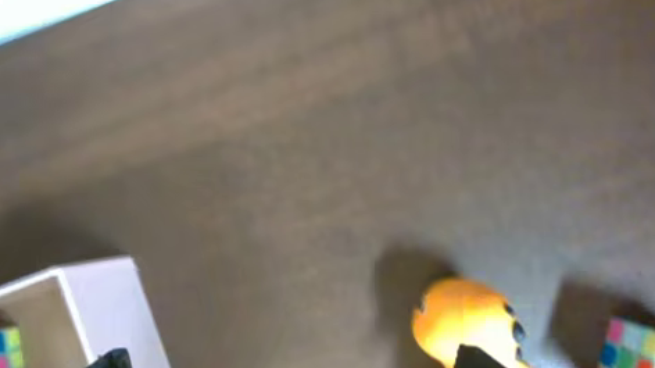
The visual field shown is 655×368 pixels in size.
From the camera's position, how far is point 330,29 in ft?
1.256

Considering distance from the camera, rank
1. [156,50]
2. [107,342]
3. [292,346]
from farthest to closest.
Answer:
[156,50] → [292,346] → [107,342]

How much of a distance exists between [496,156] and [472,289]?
0.377 feet

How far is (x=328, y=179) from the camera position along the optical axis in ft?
1.219

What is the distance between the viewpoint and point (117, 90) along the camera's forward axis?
14.97 inches

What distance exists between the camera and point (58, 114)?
37.9 centimetres

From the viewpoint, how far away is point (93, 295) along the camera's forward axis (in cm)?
28.9

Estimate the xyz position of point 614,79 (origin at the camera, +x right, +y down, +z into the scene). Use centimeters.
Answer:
(22.1, -8.0, 37.7)

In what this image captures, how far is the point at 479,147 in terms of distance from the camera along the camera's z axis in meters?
0.373

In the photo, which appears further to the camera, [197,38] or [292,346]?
[197,38]

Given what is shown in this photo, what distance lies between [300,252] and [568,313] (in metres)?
0.212

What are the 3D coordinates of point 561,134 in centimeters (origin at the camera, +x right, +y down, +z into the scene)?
(18.1, -3.8, 37.3)

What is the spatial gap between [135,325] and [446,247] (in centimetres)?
25.0

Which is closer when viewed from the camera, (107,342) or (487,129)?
(107,342)

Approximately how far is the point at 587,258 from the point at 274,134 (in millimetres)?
264

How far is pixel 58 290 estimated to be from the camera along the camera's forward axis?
36.3 centimetres

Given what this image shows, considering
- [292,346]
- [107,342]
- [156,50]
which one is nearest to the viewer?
[107,342]

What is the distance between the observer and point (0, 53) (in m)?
0.385

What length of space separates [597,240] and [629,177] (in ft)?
0.180

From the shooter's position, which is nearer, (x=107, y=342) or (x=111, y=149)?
(x=107, y=342)

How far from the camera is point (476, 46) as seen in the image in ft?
1.248

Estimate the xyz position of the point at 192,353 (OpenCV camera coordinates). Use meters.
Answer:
(-0.113, 0.142, 0.360)

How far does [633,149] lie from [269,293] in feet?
1.001
